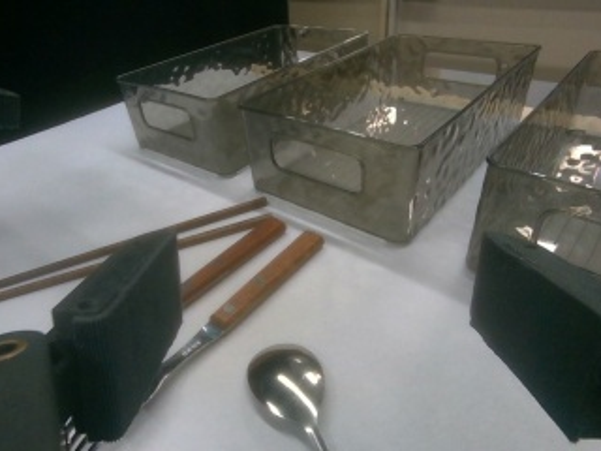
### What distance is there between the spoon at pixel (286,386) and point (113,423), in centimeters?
They're about 14 centimeters apart.

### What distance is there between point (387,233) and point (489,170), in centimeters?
They're about 9 centimeters apart.

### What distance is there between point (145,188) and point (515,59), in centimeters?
They're about 38 centimeters apart.

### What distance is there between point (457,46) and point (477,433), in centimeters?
They're about 39 centimeters apart.

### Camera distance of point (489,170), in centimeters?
It's 22 centimeters away.

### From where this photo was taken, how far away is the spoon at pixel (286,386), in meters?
Roughly 0.20 meters from the viewpoint.

